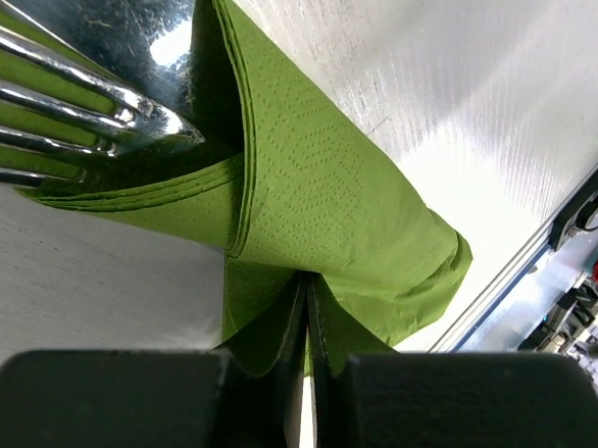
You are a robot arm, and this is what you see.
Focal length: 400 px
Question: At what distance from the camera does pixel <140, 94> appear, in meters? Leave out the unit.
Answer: 0.083

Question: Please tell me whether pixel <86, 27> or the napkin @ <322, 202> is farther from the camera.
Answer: napkin @ <322, 202>

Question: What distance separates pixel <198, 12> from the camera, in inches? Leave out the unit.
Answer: 3.2

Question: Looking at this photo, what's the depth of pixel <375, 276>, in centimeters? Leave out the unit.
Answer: 16.8

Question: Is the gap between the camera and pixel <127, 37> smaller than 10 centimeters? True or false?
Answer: true

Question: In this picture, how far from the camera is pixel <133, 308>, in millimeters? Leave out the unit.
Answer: 106

